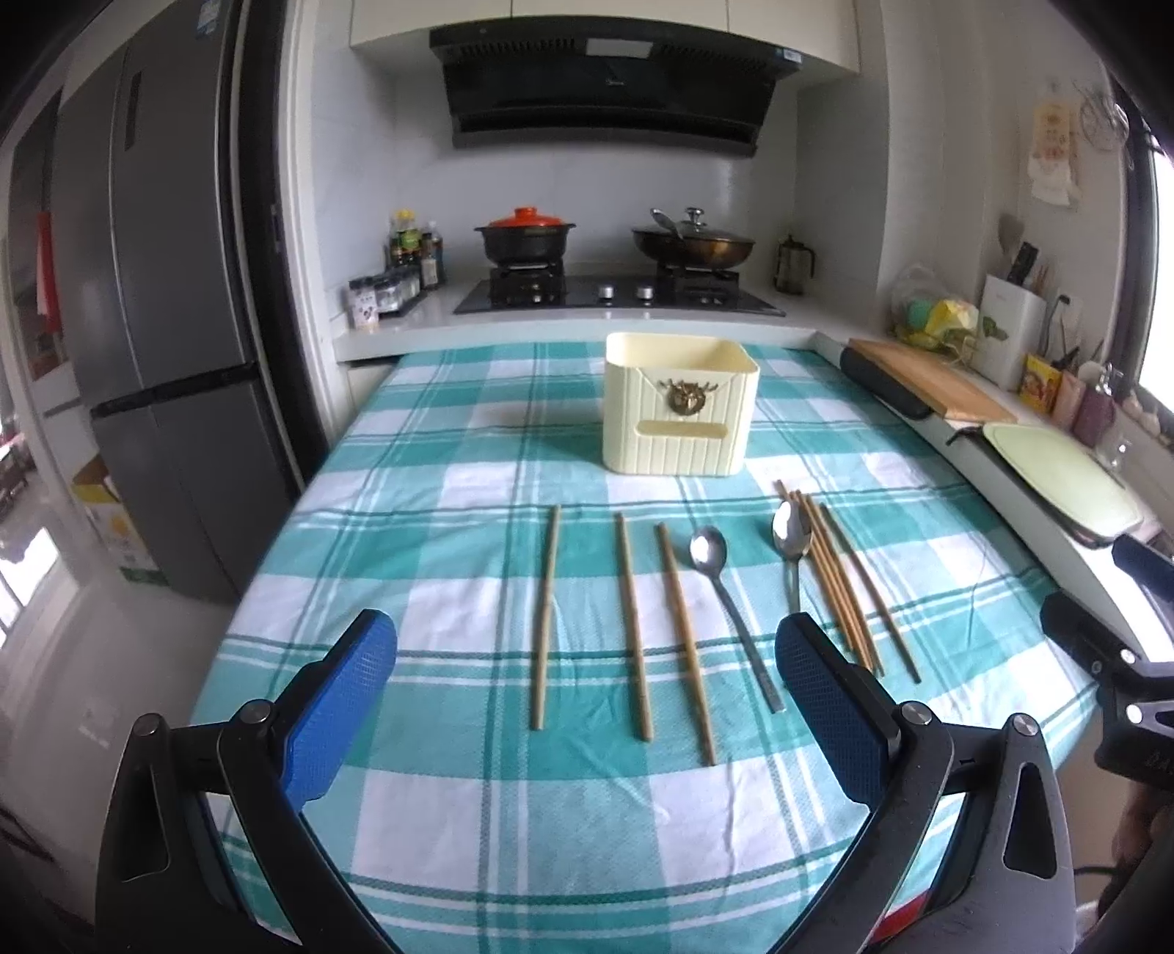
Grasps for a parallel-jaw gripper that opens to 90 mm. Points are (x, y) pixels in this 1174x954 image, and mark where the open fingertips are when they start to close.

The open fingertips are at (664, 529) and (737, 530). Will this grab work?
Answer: No

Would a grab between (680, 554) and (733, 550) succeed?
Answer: Yes

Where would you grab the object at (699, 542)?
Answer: [[675, 552], [737, 547]]

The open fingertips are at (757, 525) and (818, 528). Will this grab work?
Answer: Yes

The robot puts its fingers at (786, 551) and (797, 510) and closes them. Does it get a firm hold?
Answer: No

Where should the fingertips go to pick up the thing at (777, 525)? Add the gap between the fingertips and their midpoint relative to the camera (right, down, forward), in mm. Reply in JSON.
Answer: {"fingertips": [[753, 527], [825, 534]], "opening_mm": 78, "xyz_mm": [201, 44, 408]}

